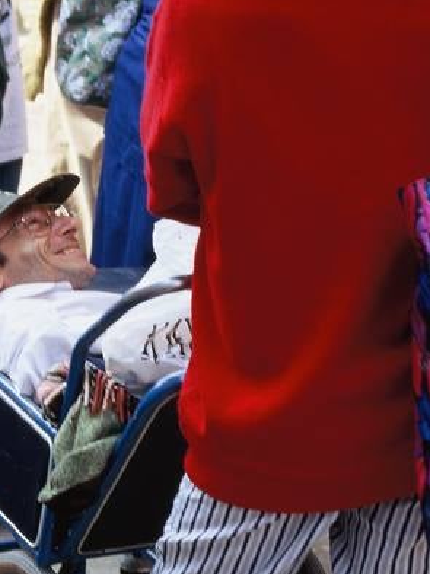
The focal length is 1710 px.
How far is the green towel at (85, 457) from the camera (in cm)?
275.1
